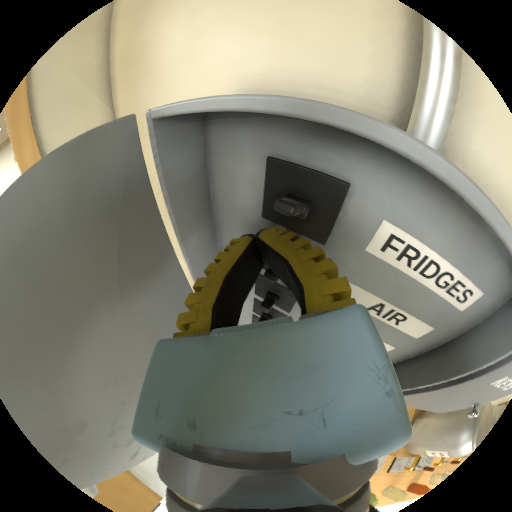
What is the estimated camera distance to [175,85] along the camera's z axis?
0.453 feet

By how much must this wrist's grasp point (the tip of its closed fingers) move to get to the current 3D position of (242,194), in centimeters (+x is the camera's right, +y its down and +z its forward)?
(-1.5, -4.8, 0.9)

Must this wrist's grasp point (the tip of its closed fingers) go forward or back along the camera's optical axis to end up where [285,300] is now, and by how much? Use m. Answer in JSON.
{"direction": "forward", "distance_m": 0.081}

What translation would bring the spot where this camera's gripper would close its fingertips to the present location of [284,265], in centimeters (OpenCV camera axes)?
(1.2, 1.1, -4.3)

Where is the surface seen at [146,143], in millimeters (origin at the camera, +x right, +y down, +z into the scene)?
(-212, -217, 246)

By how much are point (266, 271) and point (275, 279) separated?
0.01 metres

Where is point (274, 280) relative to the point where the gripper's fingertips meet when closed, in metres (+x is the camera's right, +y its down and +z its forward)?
(0.012, 0.027, 0.007)

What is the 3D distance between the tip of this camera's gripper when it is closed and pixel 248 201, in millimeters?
45

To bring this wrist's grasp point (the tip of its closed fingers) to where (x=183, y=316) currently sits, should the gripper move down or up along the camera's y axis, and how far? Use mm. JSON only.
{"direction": "down", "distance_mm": 37}

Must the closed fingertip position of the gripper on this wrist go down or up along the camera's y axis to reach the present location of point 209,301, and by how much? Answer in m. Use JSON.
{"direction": "down", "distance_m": 0.029}

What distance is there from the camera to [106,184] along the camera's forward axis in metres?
0.07

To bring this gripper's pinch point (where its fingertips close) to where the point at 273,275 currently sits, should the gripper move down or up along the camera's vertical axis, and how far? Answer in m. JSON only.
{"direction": "down", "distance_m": 0.023}

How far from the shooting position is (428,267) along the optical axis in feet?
0.28

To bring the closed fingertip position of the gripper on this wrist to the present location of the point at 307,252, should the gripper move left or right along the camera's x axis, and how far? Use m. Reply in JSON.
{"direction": "right", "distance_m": 0.024}

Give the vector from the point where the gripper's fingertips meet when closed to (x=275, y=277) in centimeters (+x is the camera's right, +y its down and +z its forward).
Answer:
(1.3, 2.4, 0.6)

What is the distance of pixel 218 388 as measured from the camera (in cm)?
3.7

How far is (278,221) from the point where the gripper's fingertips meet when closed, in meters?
0.03

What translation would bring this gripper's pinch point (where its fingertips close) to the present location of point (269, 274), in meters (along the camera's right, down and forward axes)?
(0.008, 0.022, 0.008)
